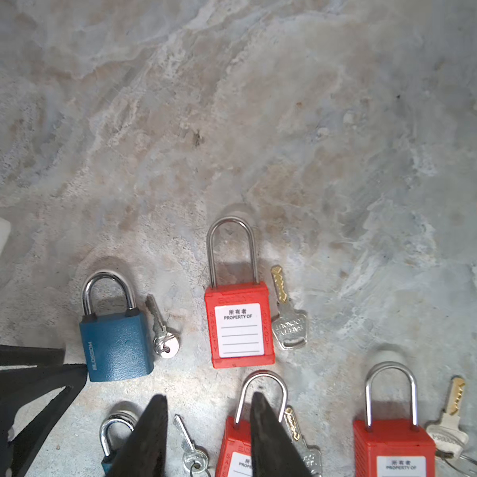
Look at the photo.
Question: Two claims: the key at column 288, row 325 is to the left of the blue padlock at column 113, row 335, or the key at column 288, row 325 is to the right of the blue padlock at column 113, row 335, from the camera's view. Which direction appears in the true claim: left or right?
Options: left | right
Answer: right

Question: Left or right: which direction should I push the blue padlock at column 113, row 335 to widen its gap from the photo's centre line?
Options: left | right
Answer: left

Question: If y coordinates were measured upward from the bottom edge of the photo, which of the big red padlock at column 394, row 448 or the shackle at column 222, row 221 would have the smaller y?
Options: the big red padlock | the shackle
Answer: the big red padlock

Question: In the camera view, is neither 'the gripper is left of the key at column 288, row 325' nor 'the key at column 288, row 325 is right of the gripper' false?
Options: yes | no
Answer: yes

Question: Starting your eye at the shackle in the image and moving it to the big red padlock at column 394, row 448, does your gaze move right or left?
Options: right | left
Answer: right

Question: If a sideways scanning beam hits the shackle after the big red padlock at column 394, row 448, is it travelling toward the right or left?
Options: right | left
Answer: left

